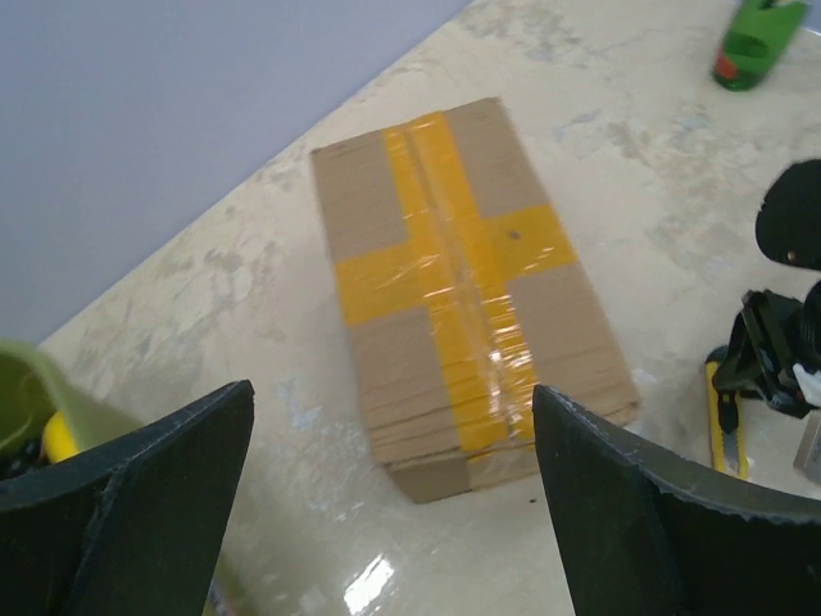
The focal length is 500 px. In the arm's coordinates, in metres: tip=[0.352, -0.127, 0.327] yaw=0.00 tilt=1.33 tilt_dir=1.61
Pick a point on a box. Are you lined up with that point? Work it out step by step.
Box: at (471, 307)
Where the gripper would land, going straight down: (459, 510)
Offset right in the image ≈ 0.024 m
Offset up in the image ≈ 0.096 m
Image right, in the arm's axes = (cos(yaw), sin(yaw)) = (cos(0.00), sin(0.00)) = (1.000, 0.000)
Image up, in the arm's axes = (-sin(yaw), cos(yaw)) = (0.000, 1.000)
Move = offset right × image right + offset up × image up = 0.024 × (1.000, 0.000) + 0.096 × (0.000, 1.000) = (0.024, 0.096) m
Goal = tip + move = (0.352, -0.127) + (0.024, 0.096) = (0.376, -0.031) m
Length of the move = √(0.024² + 0.096²) = 0.099 m
Lined up (within 0.02 m)? 0.099 ≥ 0.02, so no
